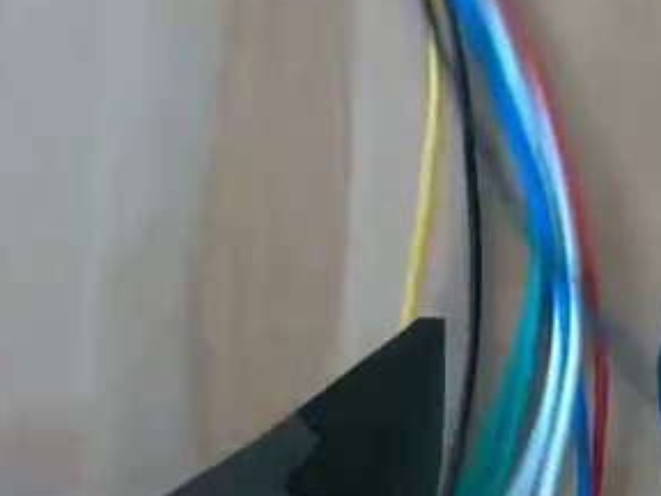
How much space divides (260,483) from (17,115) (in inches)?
5.08

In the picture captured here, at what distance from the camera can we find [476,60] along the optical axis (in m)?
0.159

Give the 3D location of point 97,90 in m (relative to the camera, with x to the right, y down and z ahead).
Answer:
(-0.048, -0.033, 0.168)

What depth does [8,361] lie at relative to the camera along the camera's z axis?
0.518 ft

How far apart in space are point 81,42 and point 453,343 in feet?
0.336

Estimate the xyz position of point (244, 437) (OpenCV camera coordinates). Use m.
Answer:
(-0.016, 0.037, 0.151)

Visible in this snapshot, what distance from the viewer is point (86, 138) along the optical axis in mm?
166

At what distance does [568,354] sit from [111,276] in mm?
93

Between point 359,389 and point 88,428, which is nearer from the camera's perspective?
point 359,389

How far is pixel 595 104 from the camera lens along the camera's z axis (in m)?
0.158

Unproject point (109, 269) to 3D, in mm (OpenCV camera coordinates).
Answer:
(-43, 4, 160)

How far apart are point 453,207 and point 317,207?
28mm

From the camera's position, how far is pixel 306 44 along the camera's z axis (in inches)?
6.57

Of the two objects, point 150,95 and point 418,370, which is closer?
point 418,370

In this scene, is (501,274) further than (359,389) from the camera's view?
Yes

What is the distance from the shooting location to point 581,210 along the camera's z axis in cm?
15.1

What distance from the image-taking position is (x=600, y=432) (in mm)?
143

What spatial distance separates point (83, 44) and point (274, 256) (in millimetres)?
63

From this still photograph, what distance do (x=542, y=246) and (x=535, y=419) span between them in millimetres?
34

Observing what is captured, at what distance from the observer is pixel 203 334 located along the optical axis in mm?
156

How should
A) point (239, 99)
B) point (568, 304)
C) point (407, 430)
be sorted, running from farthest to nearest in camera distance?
point (239, 99)
point (568, 304)
point (407, 430)

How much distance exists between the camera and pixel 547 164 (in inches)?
5.84

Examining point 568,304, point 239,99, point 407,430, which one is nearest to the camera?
point 407,430
